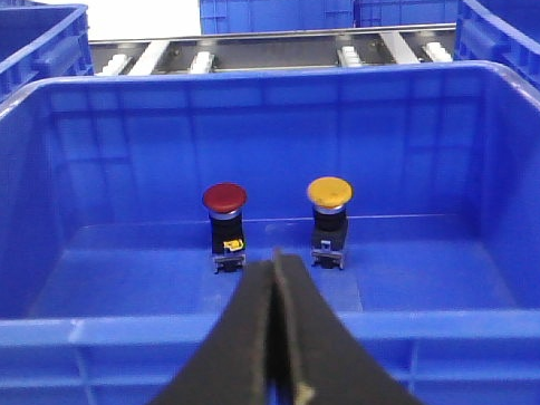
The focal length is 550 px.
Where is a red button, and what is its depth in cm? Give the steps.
Location: (223, 198)
Edges: (203, 198), (246, 198)
Size in the image = 246 − 203 = 43 px
Real size ≈ 3.7 cm
Depth = focal length × real size / size in the image = 550 × 3.7 / 43 = 47.3 cm
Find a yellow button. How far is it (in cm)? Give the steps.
Location: (329, 192)
Edges: (307, 192), (352, 192)
Size in the image = 352 − 307 = 45 px
Real size ≈ 3.8 cm
Depth = focal length × real size / size in the image = 550 × 3.8 / 45 = 46.4 cm
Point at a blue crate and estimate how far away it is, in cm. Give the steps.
Location: (309, 5)
Edges: (200, 10), (352, 4)
Size in the image = √((352 − 200)² + (10 − 4)²) = 152 px
Real size ≈ 42.6 cm
Depth = focal length × real size / size in the image = 550 × 42.6 / 152 = 154.1 cm
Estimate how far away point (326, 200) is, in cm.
46.1
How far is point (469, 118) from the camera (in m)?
0.51
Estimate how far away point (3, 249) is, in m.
0.43
